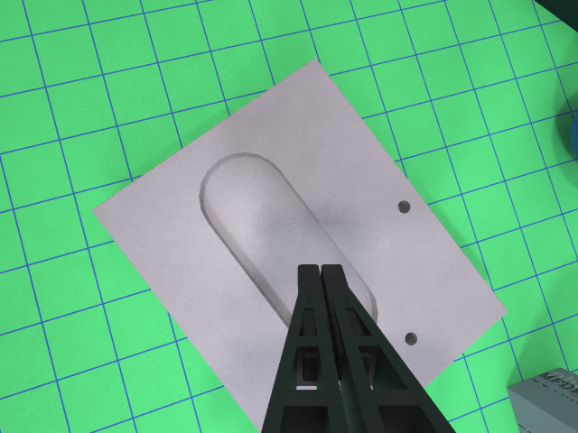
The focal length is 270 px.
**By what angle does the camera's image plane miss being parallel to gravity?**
83 degrees

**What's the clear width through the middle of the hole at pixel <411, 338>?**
0.6 centimeters

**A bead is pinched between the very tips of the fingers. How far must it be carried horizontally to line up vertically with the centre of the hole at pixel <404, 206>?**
5.0 centimeters

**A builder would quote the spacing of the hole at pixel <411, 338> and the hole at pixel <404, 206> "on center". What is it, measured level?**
5.7 centimeters

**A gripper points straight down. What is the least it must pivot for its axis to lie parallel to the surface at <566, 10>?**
0 degrees

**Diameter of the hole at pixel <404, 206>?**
0.6 centimeters

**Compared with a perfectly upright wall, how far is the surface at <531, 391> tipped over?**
0 degrees

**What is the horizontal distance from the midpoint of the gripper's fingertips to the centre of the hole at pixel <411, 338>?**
5.4 centimeters

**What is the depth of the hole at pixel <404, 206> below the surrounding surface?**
0.9 centimeters

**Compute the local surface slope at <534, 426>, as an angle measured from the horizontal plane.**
90 degrees

